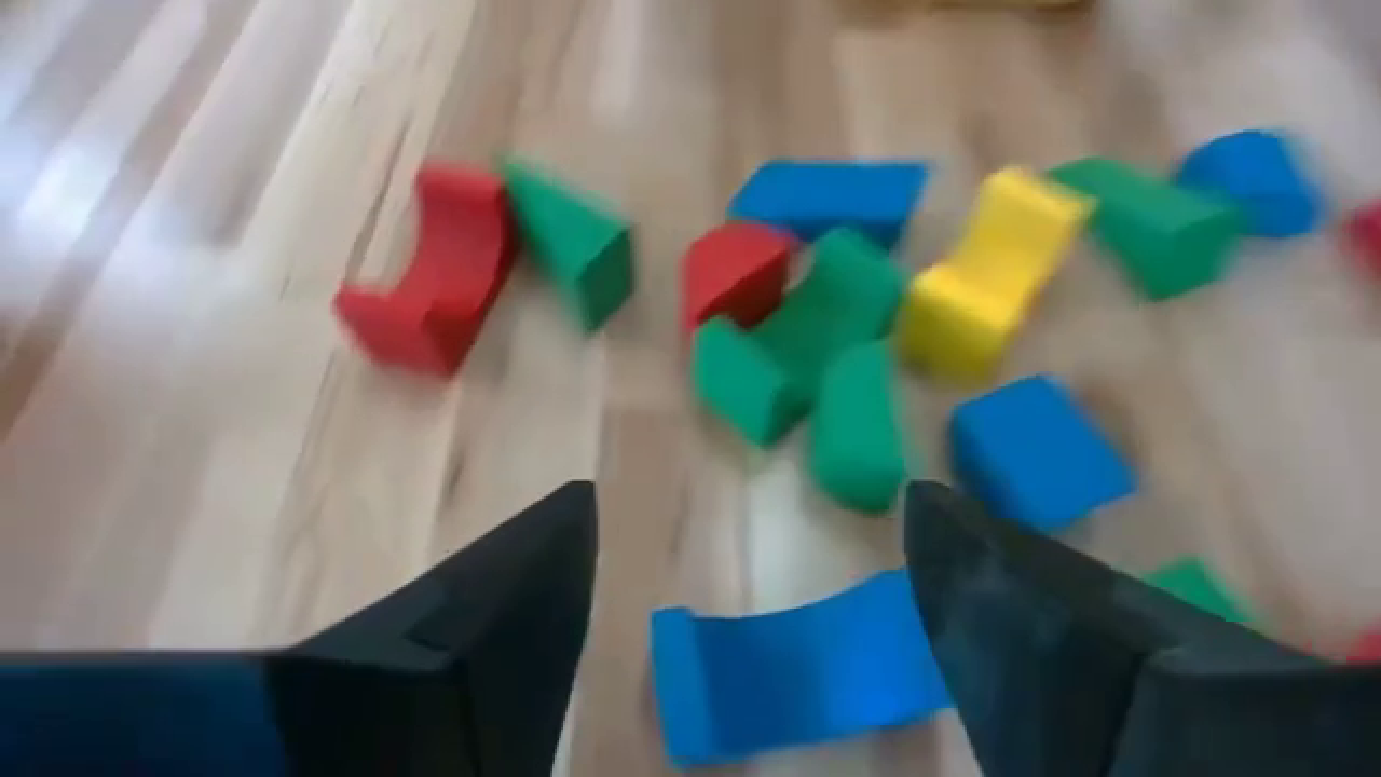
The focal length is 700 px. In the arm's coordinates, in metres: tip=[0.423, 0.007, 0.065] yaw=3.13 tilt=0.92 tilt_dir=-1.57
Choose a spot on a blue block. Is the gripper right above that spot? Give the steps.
Blue block: at (797, 661)
Going straight down, the gripper lands at: (744, 632)
Gap right in the picture ≈ 0.012 m
Gap up in the picture ≈ -0.007 m
Picture right, in the arm's axes = (cos(yaw), sin(yaw)) = (cos(3.13), sin(3.13)) = (-1.000, 0.012)
Picture up, in the arm's axes = (-sin(yaw), cos(yaw)) = (-0.012, -1.000)
Move = gap right * picture right + gap up * picture up = 0.012 * (-1.000, 0.012) + (-0.007) * (-0.012, -1.000) = (-0.012, 0.007) m
Goal = tip + move = (0.423, 0.007) + (-0.012, 0.007) = (0.411, 0.014) m
Distance to move = sqrt((-0.012)^2 + 0.007^2) = 0.014 m
Lined up (within 0.02 m)? 0.014 < 0.02, so yes
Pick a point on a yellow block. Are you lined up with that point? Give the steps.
Yellow block: at (991, 273)
Going straight down, the gripper lands at: (744, 632)
Gap right in the picture ≈ 0.080 m
Gap up in the picture ≈ 0.105 m
Picture right, in the arm's axes = (cos(yaw), sin(yaw)) = (cos(3.13), sin(3.13)) = (-1.000, 0.012)
Picture up, in the arm's axes = (-sin(yaw), cos(yaw)) = (-0.012, -1.000)
Move = gap right * picture right + gap up * picture up = 0.080 * (-1.000, 0.012) + 0.105 * (-0.012, -1.000) = (-0.081, -0.104) m
Goal = tip + move = (0.423, 0.007) + (-0.081, -0.104) = (0.342, -0.097) m
Distance to move = sqrt((-0.081)^2 + (-0.104)^2) = 0.132 m
Lined up (within 0.02 m)? 0.132 >= 0.02, so no
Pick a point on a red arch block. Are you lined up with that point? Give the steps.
Red arch block: at (432, 273)
Going straight down, the gripper lands at: (744, 632)
Gap right in the picture ≈ -0.096 m
Gap up in the picture ≈ 0.111 m
Picture right, in the arm's axes = (cos(yaw), sin(yaw)) = (cos(3.13), sin(3.13)) = (-1.000, 0.012)
Picture up, in the arm's axes = (-sin(yaw), cos(yaw)) = (-0.012, -1.000)
Move = gap right * picture right + gap up * picture up = -0.096 * (-1.000, 0.012) + 0.111 * (-0.012, -1.000) = (0.095, -0.112) m
Goal = tip + move = (0.423, 0.007) + (0.095, -0.112) = (0.518, -0.105) m
Distance to move = sqrt(0.095^2 + (-0.112)^2) = 0.147 m
Lined up (within 0.02 m)? 0.147 >= 0.02, so no
